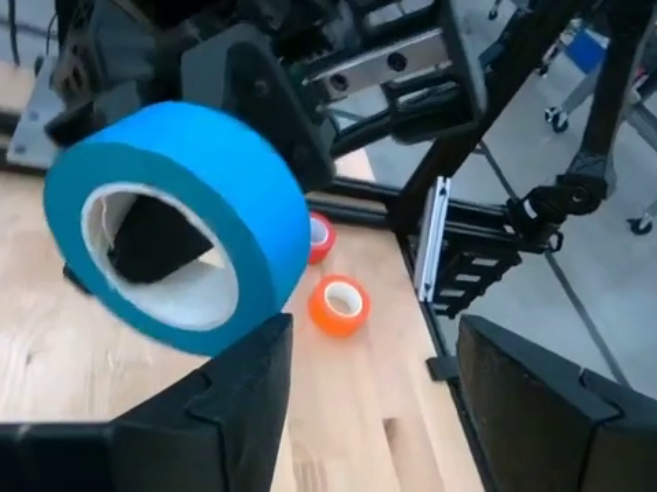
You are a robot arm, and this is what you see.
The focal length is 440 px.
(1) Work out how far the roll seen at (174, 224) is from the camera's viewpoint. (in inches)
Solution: 4.6 inches
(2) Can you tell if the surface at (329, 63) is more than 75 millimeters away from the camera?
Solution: yes
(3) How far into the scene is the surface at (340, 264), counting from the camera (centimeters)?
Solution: 52.1 centimeters
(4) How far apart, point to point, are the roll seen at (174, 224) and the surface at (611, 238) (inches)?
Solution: 125.7 inches
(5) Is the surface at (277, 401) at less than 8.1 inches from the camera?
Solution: yes
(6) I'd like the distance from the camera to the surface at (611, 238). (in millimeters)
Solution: 2749 millimeters
